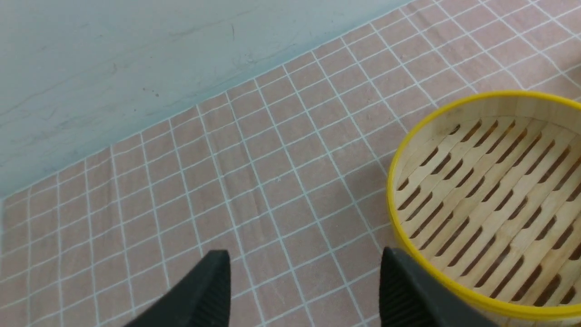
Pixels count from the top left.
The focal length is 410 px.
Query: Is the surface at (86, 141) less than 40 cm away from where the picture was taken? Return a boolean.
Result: false
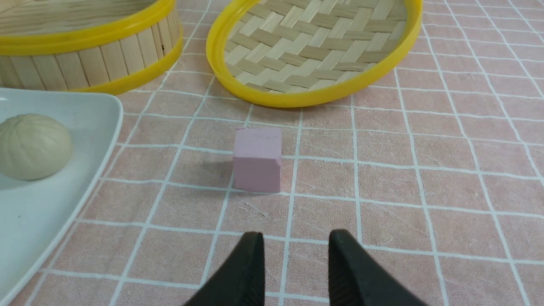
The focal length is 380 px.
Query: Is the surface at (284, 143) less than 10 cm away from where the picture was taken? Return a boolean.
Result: false
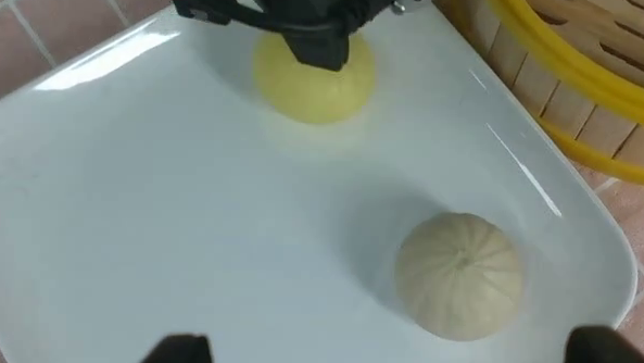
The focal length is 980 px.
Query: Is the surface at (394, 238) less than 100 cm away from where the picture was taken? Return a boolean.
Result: true
